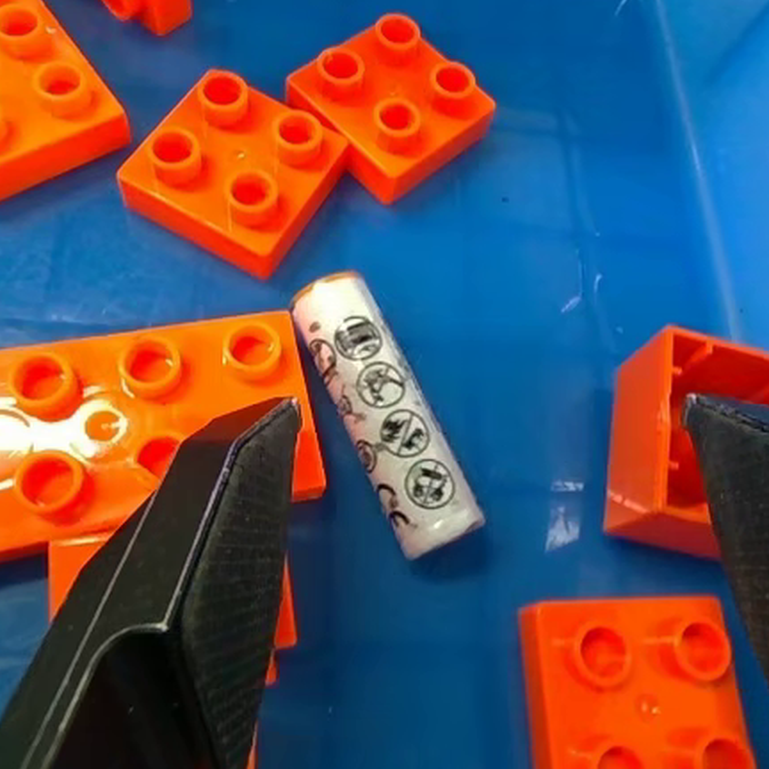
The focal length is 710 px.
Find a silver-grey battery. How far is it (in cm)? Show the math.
Position in the image: (385, 415)
Endpoints: (321, 278), (447, 543)
Span in pixels = sqrt((447 - 321)^2 + (543 - 278)^2) = 293 px
Physical span: about 5.3 cm
Distance = focal length * physical span / span in pixels = 710 * 5.3 / 293 = 12.8 cm
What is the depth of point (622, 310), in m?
0.152
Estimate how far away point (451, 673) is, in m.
0.116
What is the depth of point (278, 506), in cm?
9.7
